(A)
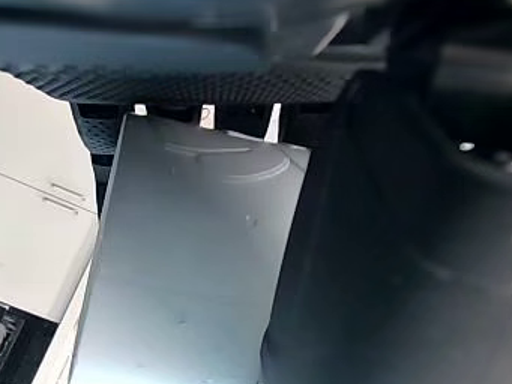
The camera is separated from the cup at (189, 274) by 9 centimeters.
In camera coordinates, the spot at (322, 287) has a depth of 6 centimeters.
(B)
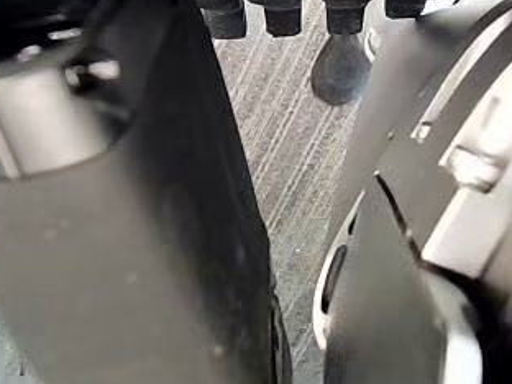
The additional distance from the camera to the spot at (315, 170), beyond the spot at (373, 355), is 54 centimeters.
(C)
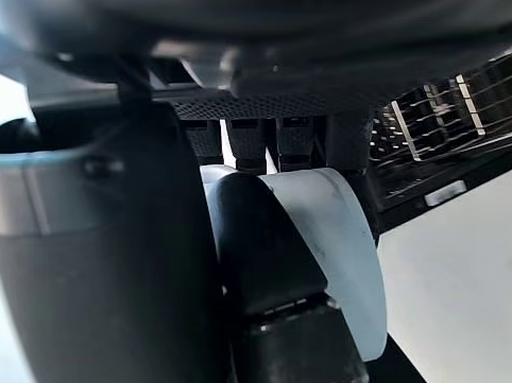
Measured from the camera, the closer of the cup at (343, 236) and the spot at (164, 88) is the spot at (164, 88).
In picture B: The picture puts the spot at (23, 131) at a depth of 4 centimeters.
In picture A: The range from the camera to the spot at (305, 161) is 10 centimeters.
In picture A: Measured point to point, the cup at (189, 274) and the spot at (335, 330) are 4 centimeters apart.
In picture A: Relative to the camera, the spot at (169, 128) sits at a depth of 10 centimeters.
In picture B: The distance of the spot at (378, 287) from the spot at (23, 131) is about 6 centimeters.
